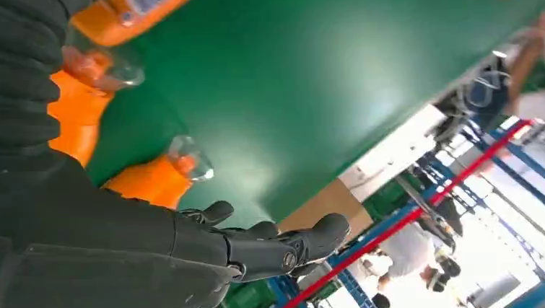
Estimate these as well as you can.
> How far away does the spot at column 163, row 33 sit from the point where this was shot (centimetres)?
Approx. 24.1 cm.
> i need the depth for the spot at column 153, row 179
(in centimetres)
Approx. 31.6 cm.
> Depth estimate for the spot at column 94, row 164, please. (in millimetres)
Approx. 301 mm.
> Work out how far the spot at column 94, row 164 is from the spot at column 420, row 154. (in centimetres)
Approx. 128.8 cm.
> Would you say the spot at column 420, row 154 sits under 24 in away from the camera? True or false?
False.
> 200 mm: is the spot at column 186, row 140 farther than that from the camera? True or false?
True.
